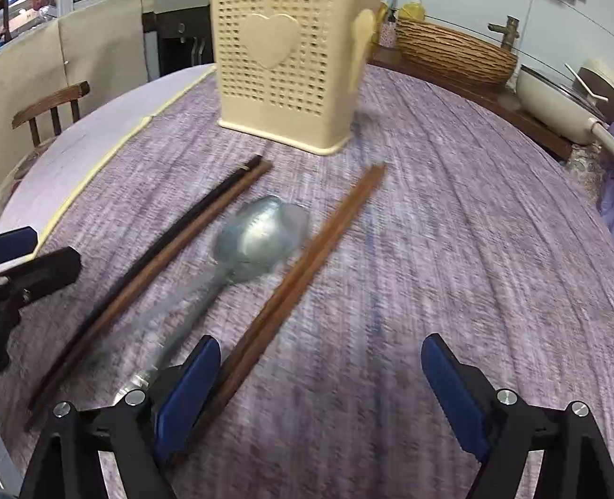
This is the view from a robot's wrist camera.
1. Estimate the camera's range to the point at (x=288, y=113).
9.0 inches.
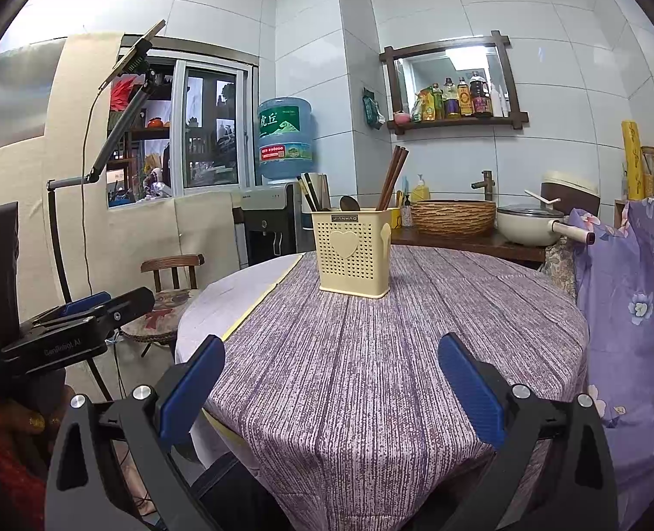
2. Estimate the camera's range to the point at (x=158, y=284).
34.3 inches.
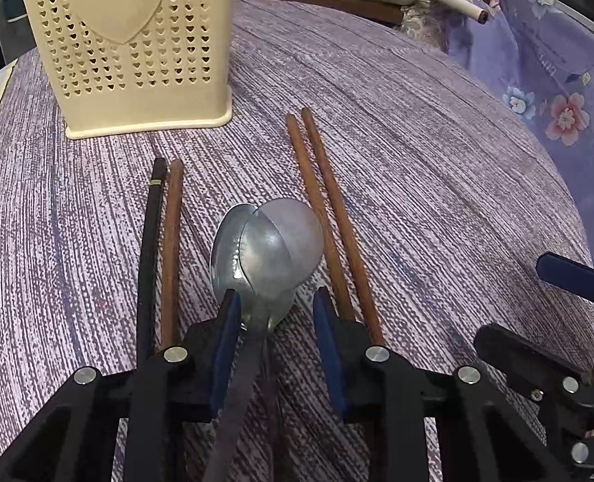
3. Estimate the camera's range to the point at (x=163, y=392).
2.5 inches.
